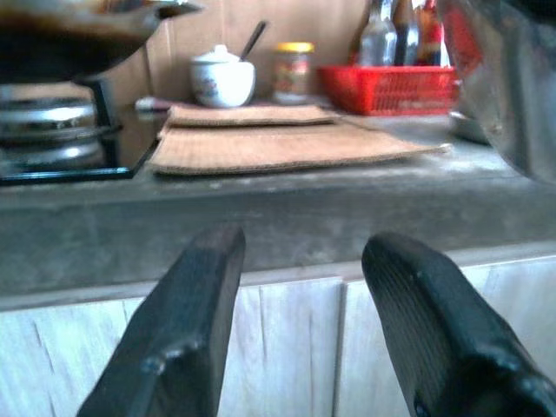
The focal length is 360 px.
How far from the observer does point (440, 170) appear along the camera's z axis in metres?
0.319

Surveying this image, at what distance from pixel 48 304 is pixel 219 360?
272mm

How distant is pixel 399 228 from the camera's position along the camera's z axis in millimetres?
296

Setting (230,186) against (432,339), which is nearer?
(432,339)

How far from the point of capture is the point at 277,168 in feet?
0.983

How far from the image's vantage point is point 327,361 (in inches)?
13.91

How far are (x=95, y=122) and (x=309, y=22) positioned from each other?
487mm

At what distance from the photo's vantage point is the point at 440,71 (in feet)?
1.937

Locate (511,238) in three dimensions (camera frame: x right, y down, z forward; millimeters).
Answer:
(210, 26, 324)

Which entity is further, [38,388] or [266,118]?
[266,118]

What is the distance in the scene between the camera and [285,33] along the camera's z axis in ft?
2.386

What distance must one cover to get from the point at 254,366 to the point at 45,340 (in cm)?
18.0

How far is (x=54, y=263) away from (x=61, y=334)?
0.228 ft

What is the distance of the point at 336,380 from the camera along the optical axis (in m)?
0.368

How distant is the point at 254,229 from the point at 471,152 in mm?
260

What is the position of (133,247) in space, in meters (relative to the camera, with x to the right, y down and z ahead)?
(-0.110, 0.028, 0.264)

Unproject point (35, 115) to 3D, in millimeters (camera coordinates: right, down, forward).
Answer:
(-292, -112, 419)

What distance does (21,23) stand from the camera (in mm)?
322

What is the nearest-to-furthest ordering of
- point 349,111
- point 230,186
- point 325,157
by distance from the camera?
point 230,186 → point 325,157 → point 349,111

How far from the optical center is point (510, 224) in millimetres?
317

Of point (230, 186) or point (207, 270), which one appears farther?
point (230, 186)

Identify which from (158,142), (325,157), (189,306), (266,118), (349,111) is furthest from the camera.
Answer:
(349,111)

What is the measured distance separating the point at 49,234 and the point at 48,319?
0.078 m
